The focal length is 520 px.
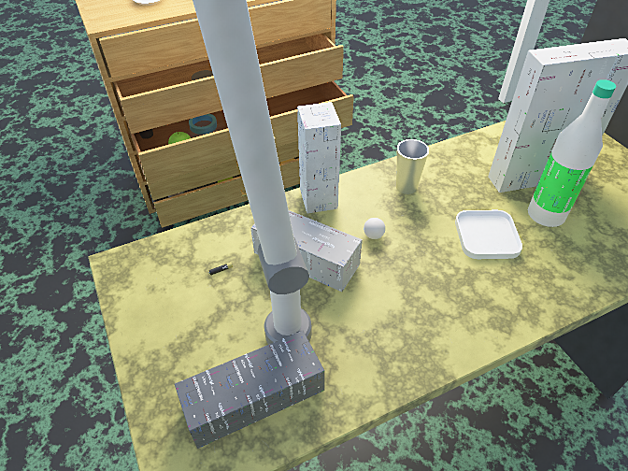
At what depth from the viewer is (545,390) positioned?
1.572 m

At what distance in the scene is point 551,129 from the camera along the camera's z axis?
3.329 ft

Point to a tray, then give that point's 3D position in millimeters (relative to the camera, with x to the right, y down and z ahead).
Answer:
[488, 235], at (347, -1, 1032)

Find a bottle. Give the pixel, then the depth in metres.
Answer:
(571,161), 0.931 metres

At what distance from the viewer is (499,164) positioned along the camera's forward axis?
1097mm

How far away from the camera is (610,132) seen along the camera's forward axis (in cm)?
124.5

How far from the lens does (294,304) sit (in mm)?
787

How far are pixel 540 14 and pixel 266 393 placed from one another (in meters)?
2.244

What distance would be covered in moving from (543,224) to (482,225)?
12.4 cm

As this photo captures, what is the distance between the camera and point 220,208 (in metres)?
2.081

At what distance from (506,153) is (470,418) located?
83.7 centimetres

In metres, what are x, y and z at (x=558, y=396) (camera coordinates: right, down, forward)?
(0.735, 0.485, 1.558)

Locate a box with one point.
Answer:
(319, 156)

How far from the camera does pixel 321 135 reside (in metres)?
0.940

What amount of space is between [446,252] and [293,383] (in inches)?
16.67

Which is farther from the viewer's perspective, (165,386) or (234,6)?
(165,386)

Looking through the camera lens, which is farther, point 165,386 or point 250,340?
point 250,340

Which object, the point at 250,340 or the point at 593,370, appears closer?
the point at 250,340

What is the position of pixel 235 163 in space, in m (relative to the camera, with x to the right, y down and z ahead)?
(-0.296, -0.274, 1.955)

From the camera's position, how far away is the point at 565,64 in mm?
906
